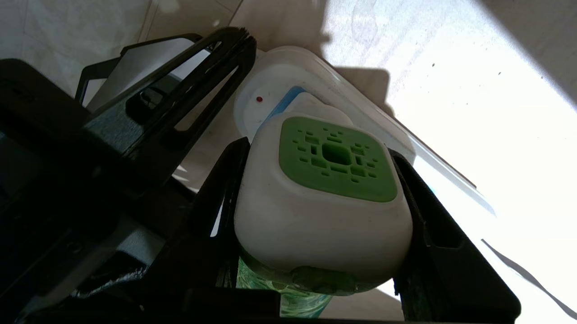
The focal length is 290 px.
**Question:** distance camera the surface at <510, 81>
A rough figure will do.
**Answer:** 16 cm

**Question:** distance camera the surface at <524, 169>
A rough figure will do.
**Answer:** 19 cm

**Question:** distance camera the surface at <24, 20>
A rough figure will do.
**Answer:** 89 cm

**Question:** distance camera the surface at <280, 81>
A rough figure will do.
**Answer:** 16 cm

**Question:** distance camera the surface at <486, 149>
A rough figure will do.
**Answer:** 18 cm

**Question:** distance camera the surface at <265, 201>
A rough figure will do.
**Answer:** 8 cm

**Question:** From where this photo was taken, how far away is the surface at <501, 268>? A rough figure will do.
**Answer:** 22 cm

